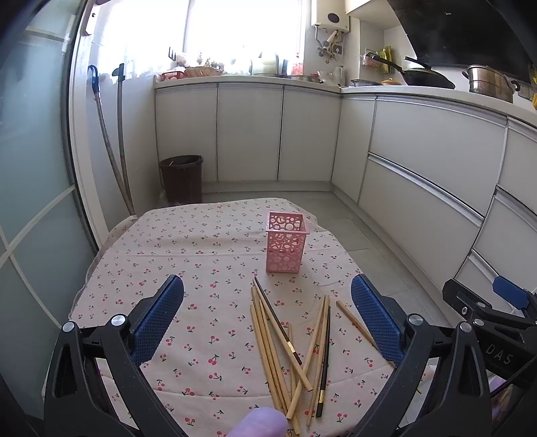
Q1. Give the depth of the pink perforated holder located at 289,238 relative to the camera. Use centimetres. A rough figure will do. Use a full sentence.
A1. The z-distance from the camera to the pink perforated holder located at 289,238 is 37 cm.

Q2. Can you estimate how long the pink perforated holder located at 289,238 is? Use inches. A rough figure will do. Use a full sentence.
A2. Tip to tip, the pink perforated holder located at 289,238 measures about 5 in.

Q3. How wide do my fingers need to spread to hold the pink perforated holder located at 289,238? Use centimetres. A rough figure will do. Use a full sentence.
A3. A gripper closing on the pink perforated holder located at 289,238 needs an opening of about 7 cm.

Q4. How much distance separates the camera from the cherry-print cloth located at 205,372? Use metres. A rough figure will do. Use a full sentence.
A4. The z-distance from the camera to the cherry-print cloth located at 205,372 is 0.22 m.

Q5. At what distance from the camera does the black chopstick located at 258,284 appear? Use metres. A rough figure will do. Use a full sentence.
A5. The distance from the camera to the black chopstick located at 258,284 is 0.38 m.

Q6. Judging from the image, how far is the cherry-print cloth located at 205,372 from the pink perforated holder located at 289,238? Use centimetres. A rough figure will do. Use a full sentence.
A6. A straight line from the cherry-print cloth located at 205,372 to the pink perforated holder located at 289,238 would be 26 cm long.

